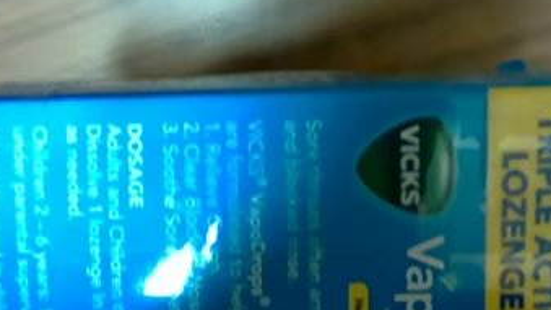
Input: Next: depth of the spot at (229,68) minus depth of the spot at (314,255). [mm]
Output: 52 mm
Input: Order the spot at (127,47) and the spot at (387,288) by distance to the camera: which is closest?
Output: the spot at (387,288)
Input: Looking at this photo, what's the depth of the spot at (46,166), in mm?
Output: 60 mm
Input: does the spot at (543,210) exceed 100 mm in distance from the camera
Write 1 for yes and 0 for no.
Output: 0
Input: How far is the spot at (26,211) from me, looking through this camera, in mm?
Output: 61 mm
